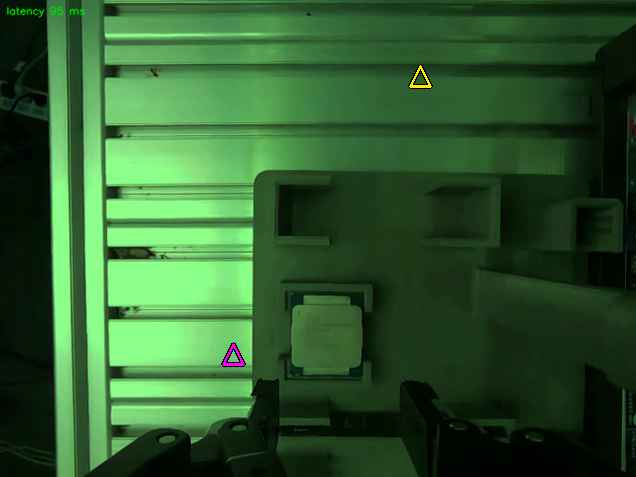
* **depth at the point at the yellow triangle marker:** 25.4 cm
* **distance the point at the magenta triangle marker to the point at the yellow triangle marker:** 21.8 cm
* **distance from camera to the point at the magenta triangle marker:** 25.7 cm
